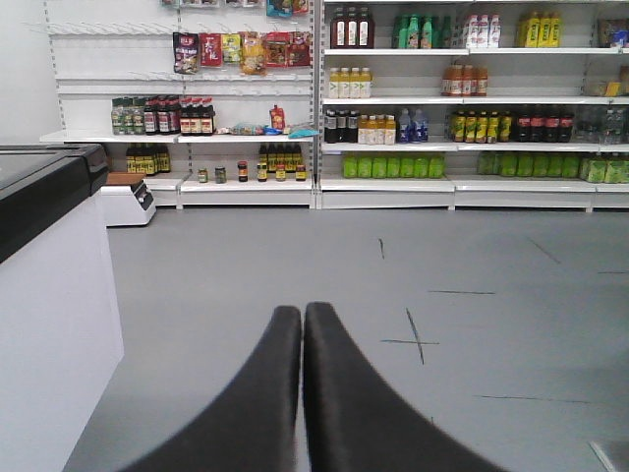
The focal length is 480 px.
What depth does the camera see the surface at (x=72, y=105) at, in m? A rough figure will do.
3.6
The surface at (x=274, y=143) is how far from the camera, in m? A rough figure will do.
3.5
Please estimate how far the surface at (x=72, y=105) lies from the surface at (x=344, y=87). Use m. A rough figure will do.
2.0
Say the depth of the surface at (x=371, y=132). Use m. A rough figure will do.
3.2
